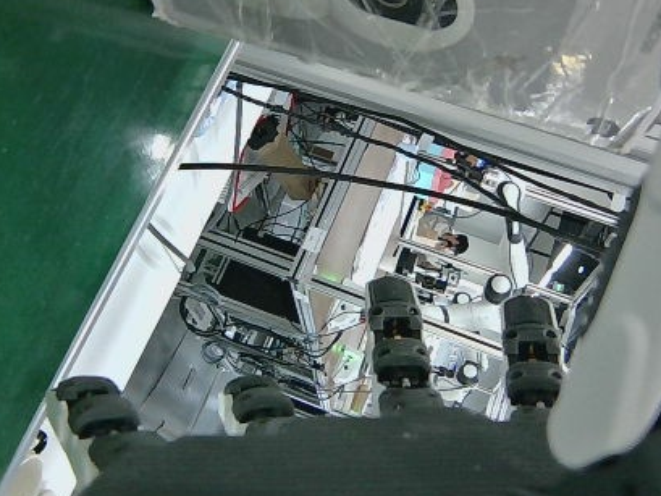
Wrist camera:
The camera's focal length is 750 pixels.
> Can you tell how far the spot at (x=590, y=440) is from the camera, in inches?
approximately 4 in
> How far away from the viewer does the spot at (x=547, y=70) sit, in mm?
approximately 203 mm
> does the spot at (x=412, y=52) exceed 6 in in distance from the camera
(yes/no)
yes
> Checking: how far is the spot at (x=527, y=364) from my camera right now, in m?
approximately 0.24 m
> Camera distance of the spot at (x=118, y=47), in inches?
approximately 10 in
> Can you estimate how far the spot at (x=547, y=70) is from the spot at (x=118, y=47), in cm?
approximately 14 cm
